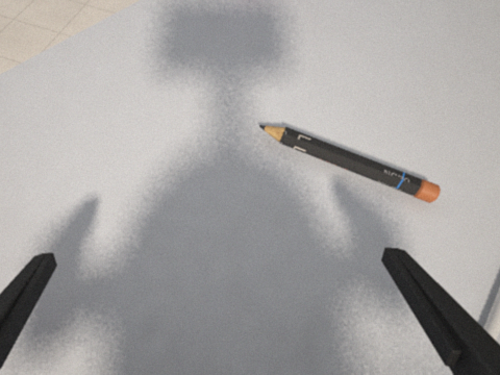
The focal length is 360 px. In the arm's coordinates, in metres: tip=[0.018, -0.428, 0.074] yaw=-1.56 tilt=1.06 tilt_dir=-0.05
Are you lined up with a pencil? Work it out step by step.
Pencil: pixel (355, 163)
Spot straight below the gripper: (208, 286)
Offset right in the image: about 0.069 m
Offset up in the image: about 0.055 m
Image right, in the arm's axes = (cos(yaw), sin(yaw)) = (cos(-1.56), sin(-1.56)) = (0.011, -1.000)
Image up, in the arm's axes = (-sin(yaw), cos(yaw)) = (1.000, 0.011)
Move = offset right * image right + offset up * image up = 0.069 * (0.011, -1.000) + 0.055 * (1.000, 0.011) = (0.056, -0.068) m
New position = tip + move = (0.018, -0.428) + (0.056, -0.068) = (0.074, -0.496) m
Distance to move = sqrt(0.056^2 + (-0.068)^2) = 0.088 m
Lined up (within 0.02 m)? 0.088 >= 0.02, so no
